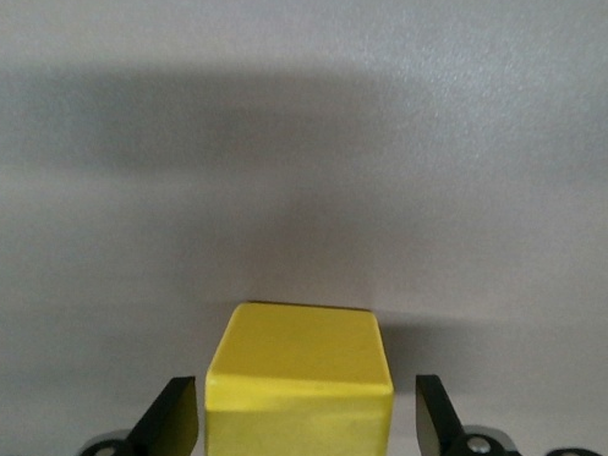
Say whether the point at (597, 393) sits closer to the lens than the point at (533, 106) does.
[A] No
[B] Yes
A
Can you estimate how far the point at (533, 106) is from the point at (75, 316)?
[A] 17 centimeters
[B] 44 centimeters
[C] 27 centimeters
A
how far is it the point at (226, 177) to the point at (574, 340)
[A] 7 centimeters
[B] 14 centimeters
B
